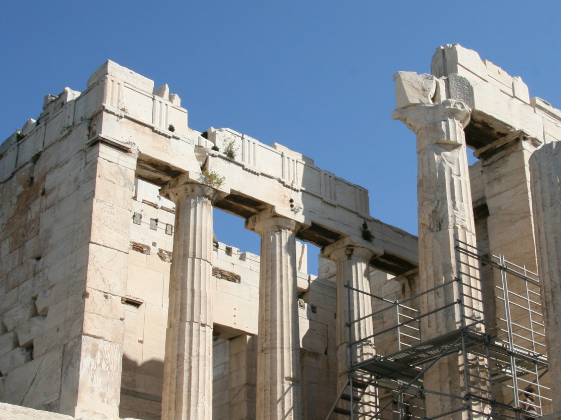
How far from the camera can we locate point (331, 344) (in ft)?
81.6

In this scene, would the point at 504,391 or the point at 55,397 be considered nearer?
the point at 55,397

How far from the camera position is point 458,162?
19140 millimetres

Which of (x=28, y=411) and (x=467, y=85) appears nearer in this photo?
(x=28, y=411)

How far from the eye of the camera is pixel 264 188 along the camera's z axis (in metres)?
20.9

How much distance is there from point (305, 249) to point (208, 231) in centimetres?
937

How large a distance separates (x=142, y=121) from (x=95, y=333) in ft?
14.7

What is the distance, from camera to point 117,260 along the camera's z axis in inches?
690

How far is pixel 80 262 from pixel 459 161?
23.3 feet

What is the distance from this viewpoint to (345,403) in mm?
21223

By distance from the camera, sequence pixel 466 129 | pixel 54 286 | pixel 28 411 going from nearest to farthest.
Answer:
pixel 28 411, pixel 54 286, pixel 466 129

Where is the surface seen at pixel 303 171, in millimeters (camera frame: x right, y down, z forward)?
(488, -821, 21956)

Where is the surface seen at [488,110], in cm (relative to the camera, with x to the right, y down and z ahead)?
(421, -202, 2091)

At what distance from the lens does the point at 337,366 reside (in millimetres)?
24072

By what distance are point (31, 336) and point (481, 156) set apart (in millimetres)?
10040

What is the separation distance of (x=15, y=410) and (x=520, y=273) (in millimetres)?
10151

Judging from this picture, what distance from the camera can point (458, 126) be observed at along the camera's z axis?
19.6 meters

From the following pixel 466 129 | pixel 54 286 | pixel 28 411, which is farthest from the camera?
pixel 466 129

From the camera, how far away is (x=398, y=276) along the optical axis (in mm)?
23981

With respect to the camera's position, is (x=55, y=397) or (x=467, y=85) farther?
(x=467, y=85)

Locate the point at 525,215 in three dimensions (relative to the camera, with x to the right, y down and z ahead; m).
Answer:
(4.90, 0.12, 20.70)

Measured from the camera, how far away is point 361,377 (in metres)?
19.7

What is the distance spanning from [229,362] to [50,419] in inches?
363
